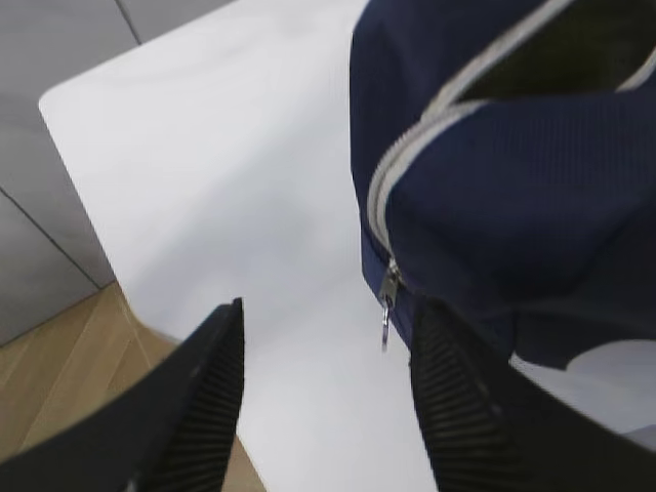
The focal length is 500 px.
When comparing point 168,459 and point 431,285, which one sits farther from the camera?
point 431,285

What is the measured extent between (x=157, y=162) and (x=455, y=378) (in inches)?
17.48

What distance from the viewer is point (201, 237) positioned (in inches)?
16.03

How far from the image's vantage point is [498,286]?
0.127 m

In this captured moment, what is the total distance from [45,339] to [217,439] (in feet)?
4.770

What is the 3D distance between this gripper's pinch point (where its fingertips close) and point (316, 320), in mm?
222

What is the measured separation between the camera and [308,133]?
46.8 centimetres

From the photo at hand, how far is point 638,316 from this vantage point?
126 mm

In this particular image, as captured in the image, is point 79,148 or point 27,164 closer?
point 79,148

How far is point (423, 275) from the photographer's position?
0.154m

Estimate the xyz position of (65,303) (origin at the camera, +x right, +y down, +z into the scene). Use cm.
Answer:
(-73.5, 21.2, 140.6)

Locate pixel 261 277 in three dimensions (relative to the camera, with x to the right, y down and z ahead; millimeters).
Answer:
(-50, 37, 370)

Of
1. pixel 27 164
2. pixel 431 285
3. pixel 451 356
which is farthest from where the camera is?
pixel 27 164

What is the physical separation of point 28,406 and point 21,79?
2.449 feet

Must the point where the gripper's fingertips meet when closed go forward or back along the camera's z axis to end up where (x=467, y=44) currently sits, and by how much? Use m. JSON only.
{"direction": "forward", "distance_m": 0.060}

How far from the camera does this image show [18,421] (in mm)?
1169

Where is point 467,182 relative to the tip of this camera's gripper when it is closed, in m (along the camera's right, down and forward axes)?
(0.035, -0.036, 0.004)

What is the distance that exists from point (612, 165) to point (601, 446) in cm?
6.7

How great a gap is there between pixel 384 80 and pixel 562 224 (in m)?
0.103

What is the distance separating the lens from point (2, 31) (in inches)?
38.59

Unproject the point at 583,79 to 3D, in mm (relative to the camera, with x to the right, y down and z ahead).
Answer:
(91, -53, 182)

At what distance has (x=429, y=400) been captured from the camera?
0.104 metres

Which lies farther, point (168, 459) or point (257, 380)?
point (257, 380)

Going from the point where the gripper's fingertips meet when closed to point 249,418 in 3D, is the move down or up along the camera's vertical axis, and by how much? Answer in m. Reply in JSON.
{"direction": "down", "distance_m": 0.090}

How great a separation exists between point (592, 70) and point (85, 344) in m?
1.379

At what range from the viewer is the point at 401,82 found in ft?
0.625

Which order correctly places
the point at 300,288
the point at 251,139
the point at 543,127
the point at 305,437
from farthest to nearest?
1. the point at 251,139
2. the point at 300,288
3. the point at 305,437
4. the point at 543,127
